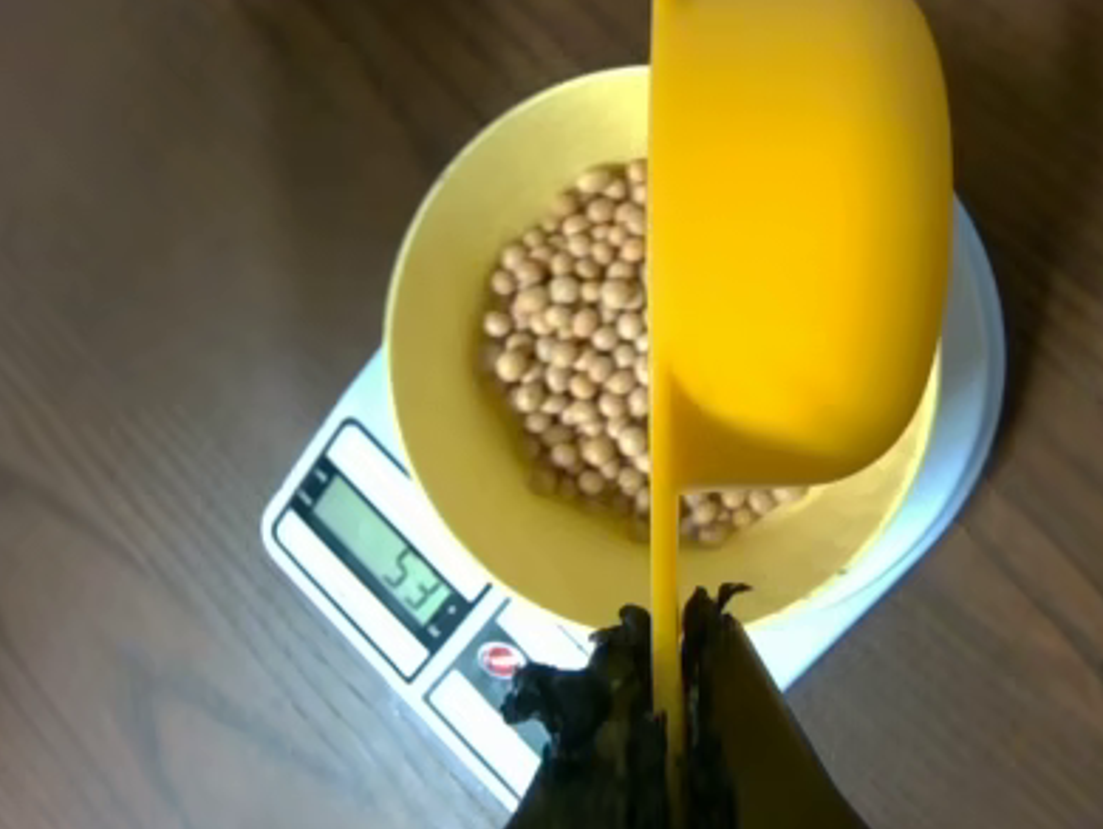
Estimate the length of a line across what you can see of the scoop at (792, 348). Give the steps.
Actual span ~ 2.9 cm
Edge pixels: (651, 348), (934, 348)
Apparent span = 934 - 651 = 283 px
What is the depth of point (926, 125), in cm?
8.9
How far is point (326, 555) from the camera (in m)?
0.289
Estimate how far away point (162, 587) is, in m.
0.327
